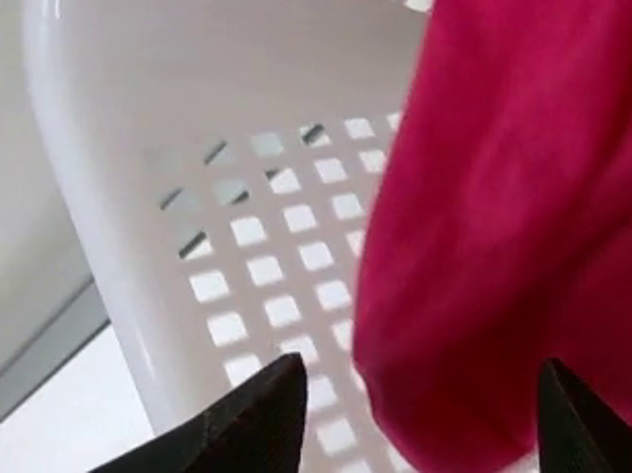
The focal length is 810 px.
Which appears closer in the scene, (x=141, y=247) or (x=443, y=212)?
(x=443, y=212)

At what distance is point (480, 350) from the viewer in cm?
15.8

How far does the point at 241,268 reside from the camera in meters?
0.183

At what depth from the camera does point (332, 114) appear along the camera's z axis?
206 millimetres

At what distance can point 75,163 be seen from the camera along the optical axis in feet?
0.604

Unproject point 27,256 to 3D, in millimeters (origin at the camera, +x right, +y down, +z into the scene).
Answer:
(-132, 10, 402)

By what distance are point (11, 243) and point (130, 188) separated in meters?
0.227

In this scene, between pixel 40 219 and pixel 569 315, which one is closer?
pixel 569 315

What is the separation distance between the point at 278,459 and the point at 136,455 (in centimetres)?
3.1

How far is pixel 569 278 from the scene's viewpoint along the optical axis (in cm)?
14.7

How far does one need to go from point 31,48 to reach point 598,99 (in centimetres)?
12.0

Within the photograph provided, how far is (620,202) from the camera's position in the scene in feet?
0.446

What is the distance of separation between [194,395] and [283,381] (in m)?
0.040

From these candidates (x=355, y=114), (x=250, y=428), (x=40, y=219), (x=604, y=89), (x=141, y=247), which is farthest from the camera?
(x=40, y=219)

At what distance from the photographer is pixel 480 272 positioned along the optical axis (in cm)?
14.9

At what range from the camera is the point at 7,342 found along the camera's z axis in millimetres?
473

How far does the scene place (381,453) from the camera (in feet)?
0.585

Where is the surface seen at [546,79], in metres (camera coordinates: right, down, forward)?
(0.042, -0.029, 0.143)

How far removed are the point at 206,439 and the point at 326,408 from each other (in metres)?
0.075

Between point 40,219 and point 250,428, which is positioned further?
point 40,219

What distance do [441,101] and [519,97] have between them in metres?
0.016

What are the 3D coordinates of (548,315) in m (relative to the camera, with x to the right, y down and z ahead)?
(0.045, 0.015, 0.151)

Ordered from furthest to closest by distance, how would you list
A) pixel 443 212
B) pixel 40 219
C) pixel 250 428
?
pixel 40 219 > pixel 443 212 > pixel 250 428
